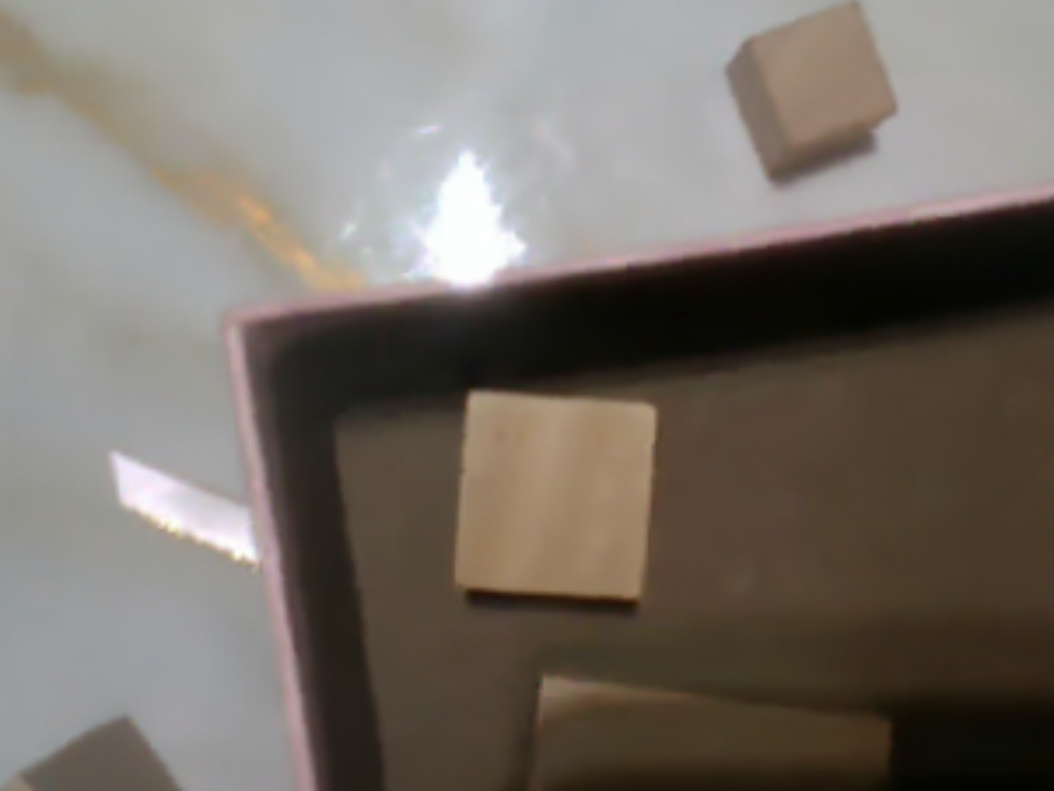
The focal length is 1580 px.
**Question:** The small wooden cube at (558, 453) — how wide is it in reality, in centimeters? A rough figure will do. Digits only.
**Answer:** 3

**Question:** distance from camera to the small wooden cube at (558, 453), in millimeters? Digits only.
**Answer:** 235

